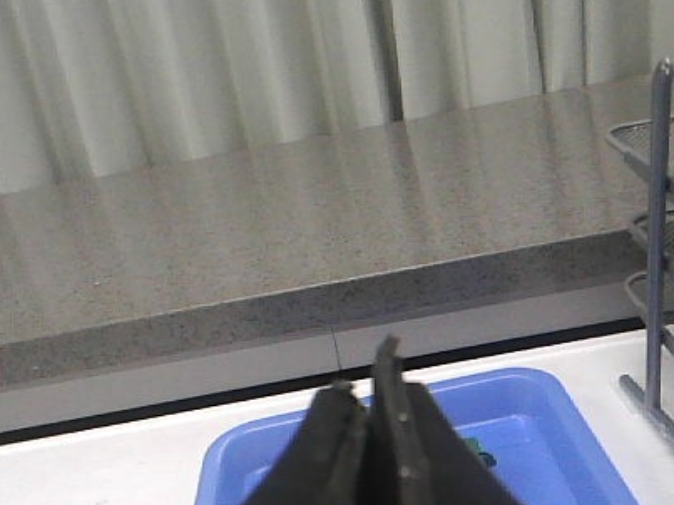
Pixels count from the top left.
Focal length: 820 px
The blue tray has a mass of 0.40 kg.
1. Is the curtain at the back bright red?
No, it's a pale off-white.
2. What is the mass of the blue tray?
0.40 kg
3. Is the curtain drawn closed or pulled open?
It looks drawn closed.
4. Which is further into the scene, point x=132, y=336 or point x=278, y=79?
point x=278, y=79
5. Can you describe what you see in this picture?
Your dark, blurry gripper is over a blue tray holding a small green item on a white surface, with a metal rack to the right and a speckled stone-like ledge and pale curtain behind.
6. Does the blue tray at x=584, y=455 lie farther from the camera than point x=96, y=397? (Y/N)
N
